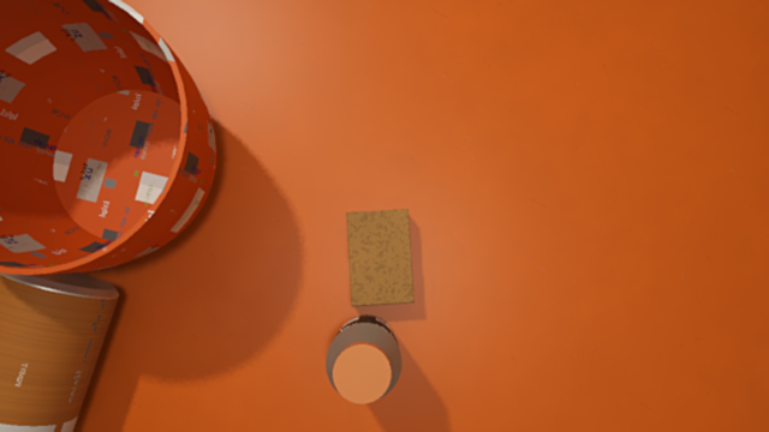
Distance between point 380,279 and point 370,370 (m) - 0.104 m
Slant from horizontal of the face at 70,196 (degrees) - 0°
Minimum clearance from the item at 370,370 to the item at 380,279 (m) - 0.007 m
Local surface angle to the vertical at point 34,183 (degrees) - 20°
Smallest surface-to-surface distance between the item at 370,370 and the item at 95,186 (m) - 0.114 m
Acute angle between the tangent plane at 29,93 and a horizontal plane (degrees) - 77°
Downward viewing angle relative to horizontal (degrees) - 84°
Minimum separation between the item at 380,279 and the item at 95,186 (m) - 0.092 m
